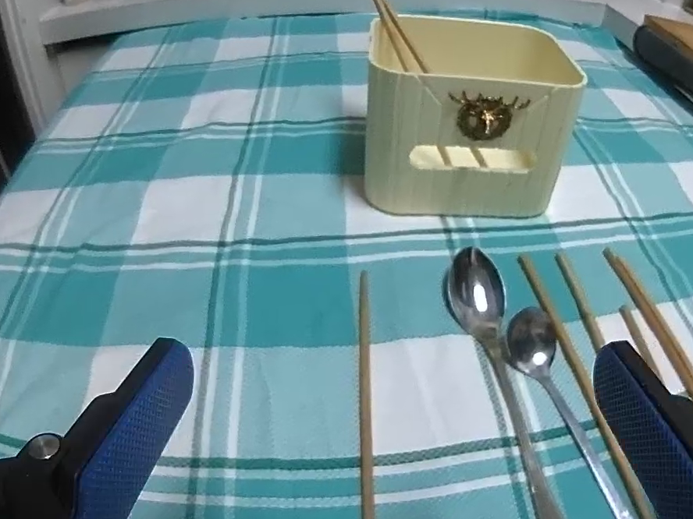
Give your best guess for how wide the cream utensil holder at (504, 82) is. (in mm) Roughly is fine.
151
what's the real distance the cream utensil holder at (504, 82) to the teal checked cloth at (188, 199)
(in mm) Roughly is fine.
269
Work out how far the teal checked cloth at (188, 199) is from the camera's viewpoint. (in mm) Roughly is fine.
383
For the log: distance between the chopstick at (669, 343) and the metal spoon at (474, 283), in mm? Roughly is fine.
153
